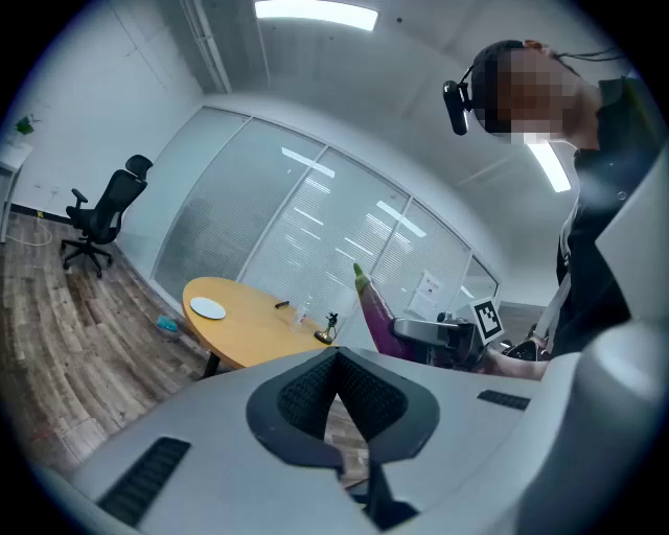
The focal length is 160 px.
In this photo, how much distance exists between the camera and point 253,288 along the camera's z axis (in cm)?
122.7

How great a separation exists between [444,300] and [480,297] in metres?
0.72

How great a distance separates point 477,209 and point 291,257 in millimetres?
2548

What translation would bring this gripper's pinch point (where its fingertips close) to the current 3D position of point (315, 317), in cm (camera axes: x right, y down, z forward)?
(-20.2, 39.9, 132.8)

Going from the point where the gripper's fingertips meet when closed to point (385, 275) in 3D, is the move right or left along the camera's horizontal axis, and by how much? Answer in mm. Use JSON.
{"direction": "right", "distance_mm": 486}

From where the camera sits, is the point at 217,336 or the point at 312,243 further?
the point at 312,243

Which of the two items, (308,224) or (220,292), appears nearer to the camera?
(220,292)

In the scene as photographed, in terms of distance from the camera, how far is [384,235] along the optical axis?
155.4 cm

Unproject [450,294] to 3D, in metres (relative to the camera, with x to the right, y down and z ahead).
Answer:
(1.363, 0.300, 1.636)

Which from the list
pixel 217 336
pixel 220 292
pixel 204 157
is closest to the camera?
pixel 217 336

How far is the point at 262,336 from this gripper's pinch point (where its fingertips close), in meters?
0.67

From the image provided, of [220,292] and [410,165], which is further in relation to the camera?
[410,165]

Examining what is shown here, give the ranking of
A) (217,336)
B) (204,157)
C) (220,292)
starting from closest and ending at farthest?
(217,336), (220,292), (204,157)

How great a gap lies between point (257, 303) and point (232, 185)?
4.304ft

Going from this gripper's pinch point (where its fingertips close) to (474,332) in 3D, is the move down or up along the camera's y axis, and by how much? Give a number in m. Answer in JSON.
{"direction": "down", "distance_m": 0.041}

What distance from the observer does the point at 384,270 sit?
153.8cm

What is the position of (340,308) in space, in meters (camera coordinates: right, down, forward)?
(0.027, 0.249, 0.966)

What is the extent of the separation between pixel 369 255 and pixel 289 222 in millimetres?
845

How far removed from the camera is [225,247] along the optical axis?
1361 mm

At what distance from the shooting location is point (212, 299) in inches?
25.77

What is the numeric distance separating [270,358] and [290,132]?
7.177ft

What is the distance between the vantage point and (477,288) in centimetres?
170.7

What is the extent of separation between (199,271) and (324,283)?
51.21 inches

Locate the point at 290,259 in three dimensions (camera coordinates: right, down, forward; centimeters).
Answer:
(-42.5, -8.8, 143.1)

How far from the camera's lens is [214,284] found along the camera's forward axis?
820 millimetres

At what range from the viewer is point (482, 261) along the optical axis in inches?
67.04

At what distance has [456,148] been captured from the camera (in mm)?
1326
